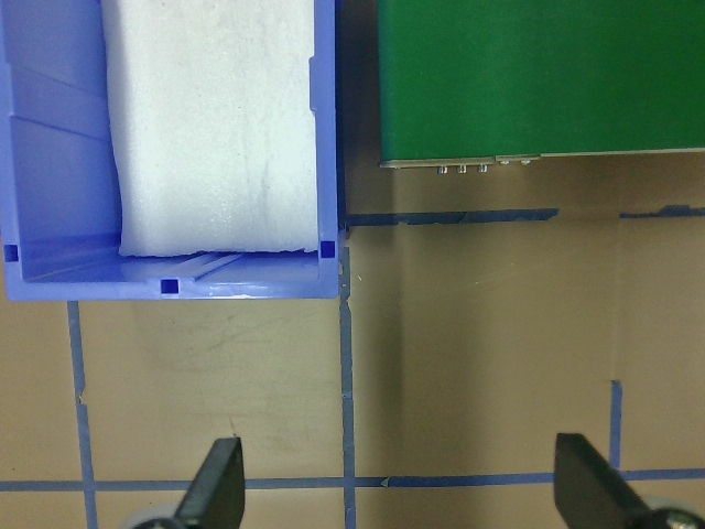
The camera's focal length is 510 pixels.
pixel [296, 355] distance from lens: 45.1 cm
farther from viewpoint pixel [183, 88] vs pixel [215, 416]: pixel [215, 416]
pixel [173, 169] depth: 40.1 cm
